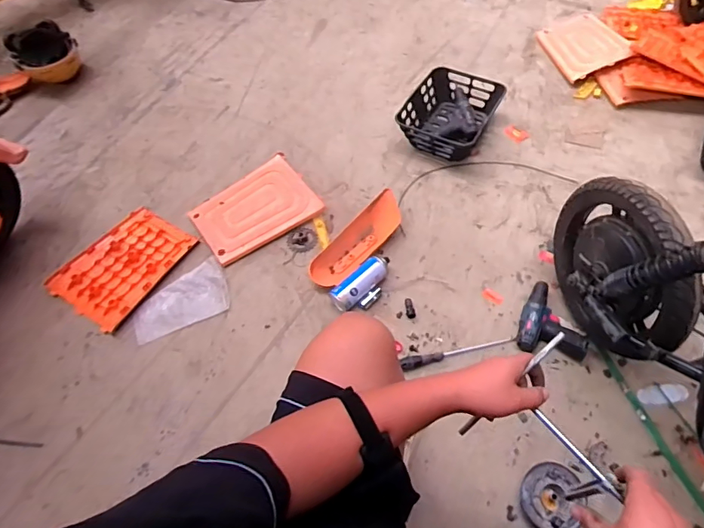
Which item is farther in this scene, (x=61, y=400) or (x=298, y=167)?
(x=298, y=167)

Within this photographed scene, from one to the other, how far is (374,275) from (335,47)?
3.880 ft

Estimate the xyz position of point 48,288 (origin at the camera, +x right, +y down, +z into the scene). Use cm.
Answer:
(-76.8, 6.3, 125.8)

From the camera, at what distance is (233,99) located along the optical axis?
1.73 meters

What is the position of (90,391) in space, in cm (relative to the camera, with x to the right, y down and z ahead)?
(-61.1, 30.0, 115.0)

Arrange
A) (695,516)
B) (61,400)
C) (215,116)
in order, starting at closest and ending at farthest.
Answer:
(695,516) < (61,400) < (215,116)

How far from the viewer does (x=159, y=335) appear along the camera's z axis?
120.6cm

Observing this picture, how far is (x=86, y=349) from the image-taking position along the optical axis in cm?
118.2

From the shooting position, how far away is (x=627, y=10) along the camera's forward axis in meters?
1.87

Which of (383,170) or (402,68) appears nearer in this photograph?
(383,170)

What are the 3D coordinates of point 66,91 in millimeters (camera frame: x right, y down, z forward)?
(-979, -597, 1695)

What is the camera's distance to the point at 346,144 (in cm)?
153.2

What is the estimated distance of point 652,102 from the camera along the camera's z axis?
1512mm

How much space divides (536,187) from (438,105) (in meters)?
0.48

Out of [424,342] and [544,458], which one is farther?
[424,342]

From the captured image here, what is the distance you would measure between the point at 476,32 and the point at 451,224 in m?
1.04

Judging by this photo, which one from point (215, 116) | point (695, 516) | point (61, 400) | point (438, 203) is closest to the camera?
point (695, 516)

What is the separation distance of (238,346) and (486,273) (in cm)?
68.1

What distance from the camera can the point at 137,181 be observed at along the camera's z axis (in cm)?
149.0

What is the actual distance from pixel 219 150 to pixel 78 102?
567 mm

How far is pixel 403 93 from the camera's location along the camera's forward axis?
5.501 ft

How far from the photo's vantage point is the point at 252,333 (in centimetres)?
118.5

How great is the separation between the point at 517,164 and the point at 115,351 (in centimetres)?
127.0
